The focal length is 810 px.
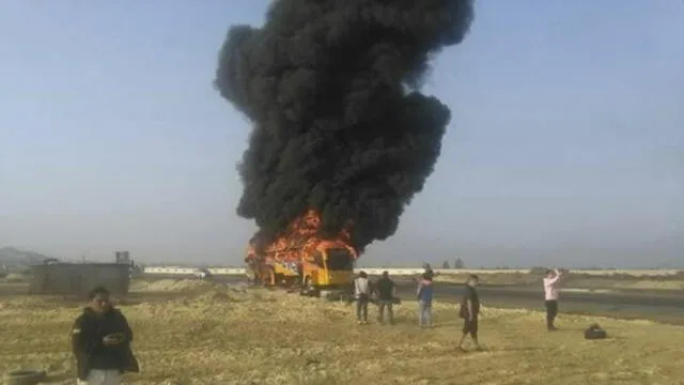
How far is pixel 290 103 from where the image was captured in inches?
1700

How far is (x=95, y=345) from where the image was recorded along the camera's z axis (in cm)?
814

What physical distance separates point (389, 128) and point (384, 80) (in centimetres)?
282

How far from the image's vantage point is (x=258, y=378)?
13516 mm

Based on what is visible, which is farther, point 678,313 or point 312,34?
point 312,34

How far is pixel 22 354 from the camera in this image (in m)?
17.4

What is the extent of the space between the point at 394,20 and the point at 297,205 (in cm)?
1127

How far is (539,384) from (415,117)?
3278cm

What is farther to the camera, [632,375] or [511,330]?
[511,330]

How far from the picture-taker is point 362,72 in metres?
44.3

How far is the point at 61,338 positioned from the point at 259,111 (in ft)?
89.2

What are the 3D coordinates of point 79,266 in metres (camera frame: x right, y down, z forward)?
(-14.79, 4.19, 45.59)

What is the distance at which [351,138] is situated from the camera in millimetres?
44469

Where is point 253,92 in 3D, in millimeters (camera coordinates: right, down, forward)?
(-5022, -5692, 46062)

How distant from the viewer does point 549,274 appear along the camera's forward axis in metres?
21.5

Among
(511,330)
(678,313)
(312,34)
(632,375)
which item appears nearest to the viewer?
(632,375)

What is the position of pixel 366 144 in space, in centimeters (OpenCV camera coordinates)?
(131, -260, 4419)

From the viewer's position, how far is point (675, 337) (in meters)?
19.4

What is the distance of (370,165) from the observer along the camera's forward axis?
141 feet

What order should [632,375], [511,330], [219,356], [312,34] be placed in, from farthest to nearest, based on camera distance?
[312,34] > [511,330] > [219,356] > [632,375]

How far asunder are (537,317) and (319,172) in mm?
19922

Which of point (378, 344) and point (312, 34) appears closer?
point (378, 344)

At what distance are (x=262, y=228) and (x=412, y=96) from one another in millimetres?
11845
